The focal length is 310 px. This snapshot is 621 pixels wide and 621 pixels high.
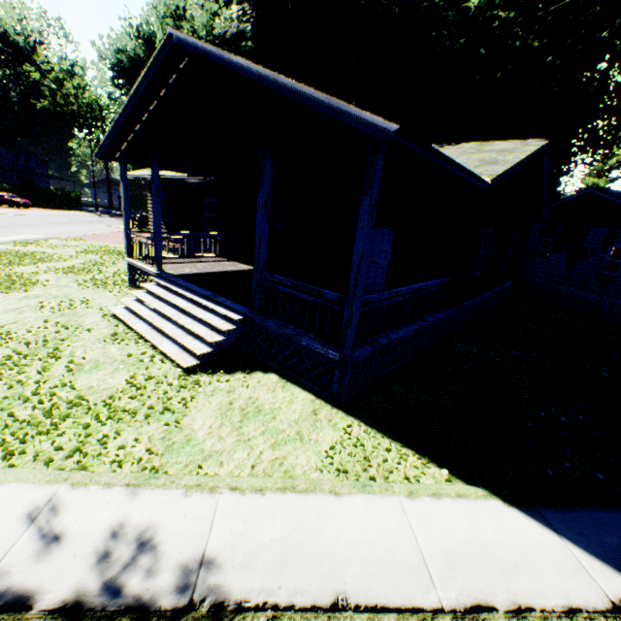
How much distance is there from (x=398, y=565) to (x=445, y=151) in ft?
40.8

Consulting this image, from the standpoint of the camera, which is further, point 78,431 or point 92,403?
point 92,403

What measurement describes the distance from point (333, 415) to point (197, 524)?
2.78 m

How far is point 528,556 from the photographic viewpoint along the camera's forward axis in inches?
133

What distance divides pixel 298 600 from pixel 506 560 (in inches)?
89.4

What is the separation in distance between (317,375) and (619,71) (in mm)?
24983

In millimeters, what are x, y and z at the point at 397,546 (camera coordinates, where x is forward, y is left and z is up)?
(3320, -929, -2527)

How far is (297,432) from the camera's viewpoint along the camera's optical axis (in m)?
5.02

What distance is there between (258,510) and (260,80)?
6288 millimetres

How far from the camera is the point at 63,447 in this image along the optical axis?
4164 millimetres

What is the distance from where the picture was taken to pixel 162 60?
23.0 ft

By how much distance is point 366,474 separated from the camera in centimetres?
434

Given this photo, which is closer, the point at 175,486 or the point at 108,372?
the point at 175,486

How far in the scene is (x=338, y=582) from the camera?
9.62ft

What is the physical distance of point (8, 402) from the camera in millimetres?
4953

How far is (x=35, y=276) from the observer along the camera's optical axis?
38.8ft

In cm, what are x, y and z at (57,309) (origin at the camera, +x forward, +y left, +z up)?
(892, 726, 4)

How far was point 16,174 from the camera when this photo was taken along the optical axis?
51.9 meters

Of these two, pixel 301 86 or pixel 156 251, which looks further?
pixel 156 251

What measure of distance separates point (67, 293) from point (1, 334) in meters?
3.62

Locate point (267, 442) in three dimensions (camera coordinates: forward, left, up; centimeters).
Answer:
(472, 66, -201)

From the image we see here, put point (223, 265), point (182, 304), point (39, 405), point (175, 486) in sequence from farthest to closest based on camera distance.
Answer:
1. point (223, 265)
2. point (182, 304)
3. point (39, 405)
4. point (175, 486)

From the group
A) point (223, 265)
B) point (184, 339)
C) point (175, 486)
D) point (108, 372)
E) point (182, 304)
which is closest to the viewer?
point (175, 486)
